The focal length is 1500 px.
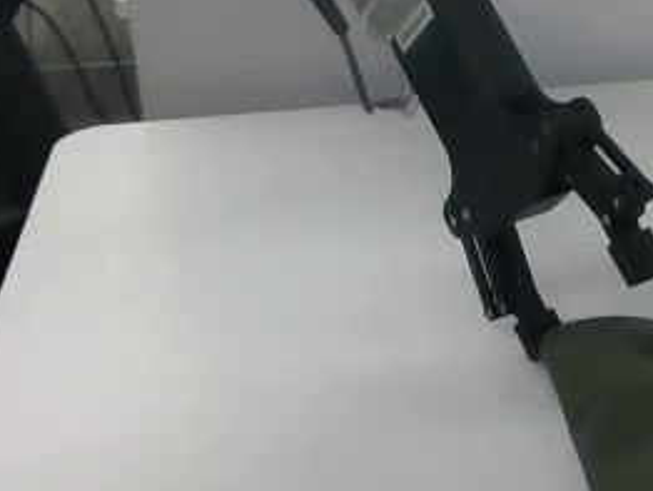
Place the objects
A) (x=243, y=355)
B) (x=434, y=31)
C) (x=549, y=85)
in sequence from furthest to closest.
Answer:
(x=549, y=85)
(x=243, y=355)
(x=434, y=31)

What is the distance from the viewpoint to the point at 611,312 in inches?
26.33

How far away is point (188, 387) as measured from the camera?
0.655 m

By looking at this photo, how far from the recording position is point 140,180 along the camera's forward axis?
2.834ft

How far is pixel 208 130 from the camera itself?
92.5 centimetres

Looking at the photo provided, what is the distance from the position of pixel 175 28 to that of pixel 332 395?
0.407 metres

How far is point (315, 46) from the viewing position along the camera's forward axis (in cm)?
97.6

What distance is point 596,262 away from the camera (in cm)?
71.6

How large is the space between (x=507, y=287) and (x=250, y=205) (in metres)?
0.233

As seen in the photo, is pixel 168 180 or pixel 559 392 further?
pixel 168 180

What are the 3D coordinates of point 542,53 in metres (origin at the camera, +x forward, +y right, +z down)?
(0.965, 0.139, -0.124)

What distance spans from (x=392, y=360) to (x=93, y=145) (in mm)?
328

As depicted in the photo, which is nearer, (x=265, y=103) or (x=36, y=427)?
(x=36, y=427)

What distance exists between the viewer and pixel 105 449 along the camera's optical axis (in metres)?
0.620

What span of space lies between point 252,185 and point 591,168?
1.016 feet

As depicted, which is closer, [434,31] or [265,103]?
[434,31]

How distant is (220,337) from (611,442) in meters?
0.202

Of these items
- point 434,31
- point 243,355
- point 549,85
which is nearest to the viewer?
point 434,31

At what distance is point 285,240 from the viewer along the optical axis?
2.546ft

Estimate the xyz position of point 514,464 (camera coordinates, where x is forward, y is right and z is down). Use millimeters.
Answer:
(574, 71, 83)

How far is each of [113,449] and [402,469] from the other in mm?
118

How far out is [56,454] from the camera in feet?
2.032

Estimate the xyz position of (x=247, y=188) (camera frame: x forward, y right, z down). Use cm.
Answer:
(84.0, -4.3, -3.2)
